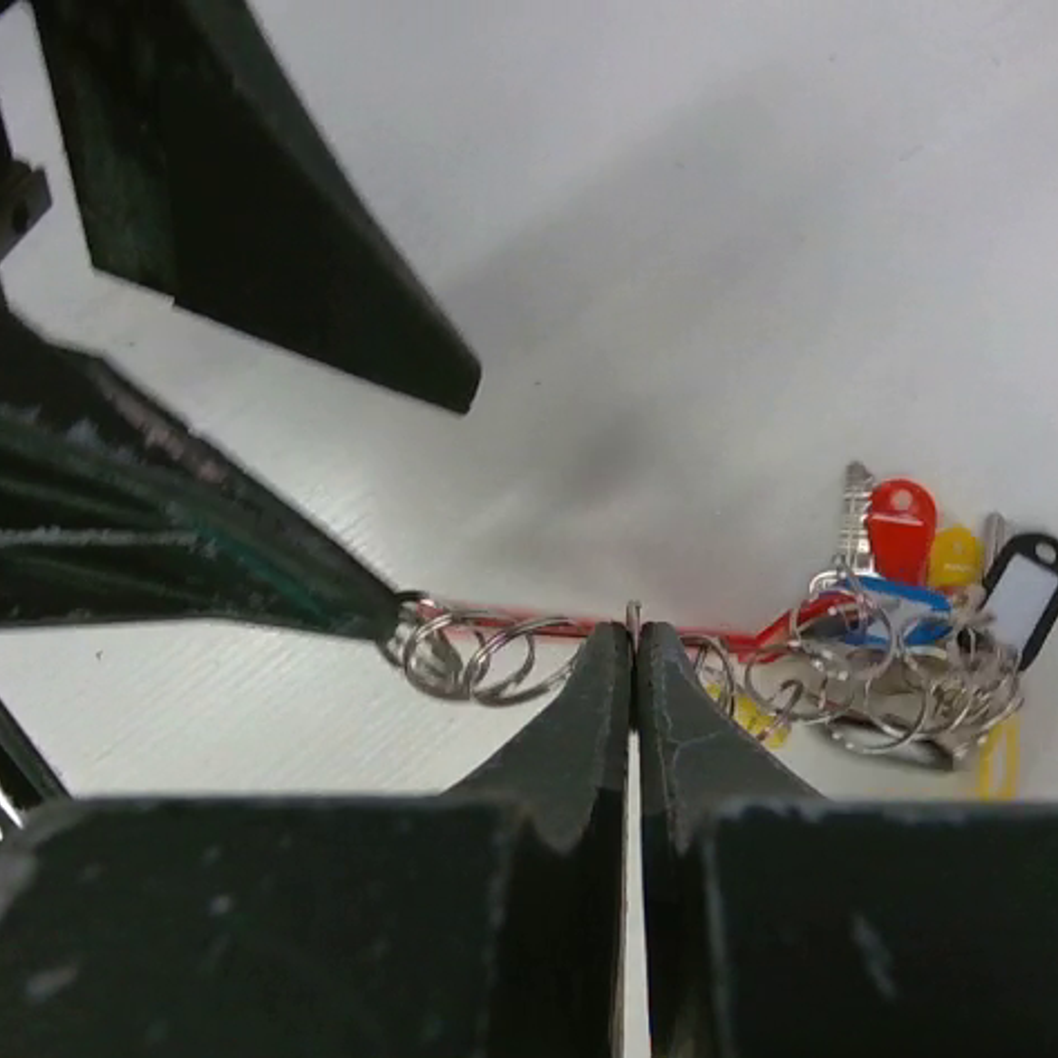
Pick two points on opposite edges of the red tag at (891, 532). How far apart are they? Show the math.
Real size ≈ 1.9 cm
Opposite edges: (868, 532), (933, 532)
Apparent size = 933 - 868 = 65 px
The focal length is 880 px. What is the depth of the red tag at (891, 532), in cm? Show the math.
Depth = focal length × real size / apparent size = 880 × 1.9 / 65 = 25.7 cm
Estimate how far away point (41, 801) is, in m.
0.264
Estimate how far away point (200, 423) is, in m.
0.268
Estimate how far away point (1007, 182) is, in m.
0.266
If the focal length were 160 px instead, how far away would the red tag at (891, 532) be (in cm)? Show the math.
Depth = focal length × real size / apparent size = 160 × 1.9 / 65 = 4.7 cm
